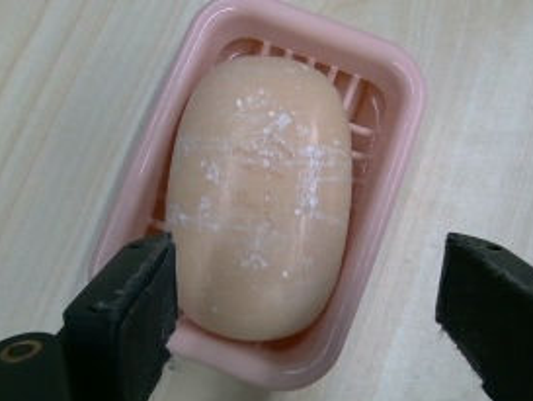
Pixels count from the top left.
Operator: For my lab report, what is the width of the pale peach oval soap bar?
Robot: Just about 5.6 centimetres.
Operator: Looking at this picture, how long is the pale peach oval soap bar?
Robot: I'd guess 8.9 centimetres.
Operator: How far into the scene is the pink soap dish, counting from the camera?
Robot: I'd say 15.3 centimetres.
